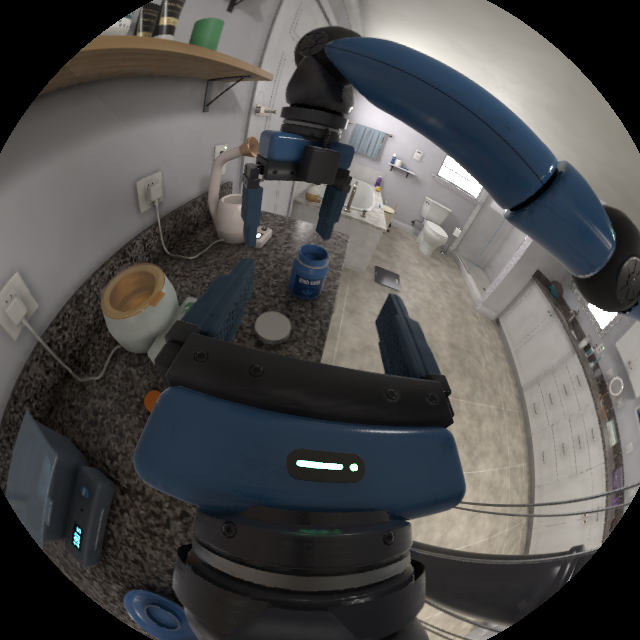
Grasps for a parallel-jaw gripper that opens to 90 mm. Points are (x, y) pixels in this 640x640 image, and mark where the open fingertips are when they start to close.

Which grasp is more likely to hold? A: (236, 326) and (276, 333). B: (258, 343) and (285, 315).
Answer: B

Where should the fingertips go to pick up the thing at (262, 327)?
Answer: [[250, 326], [295, 332]]

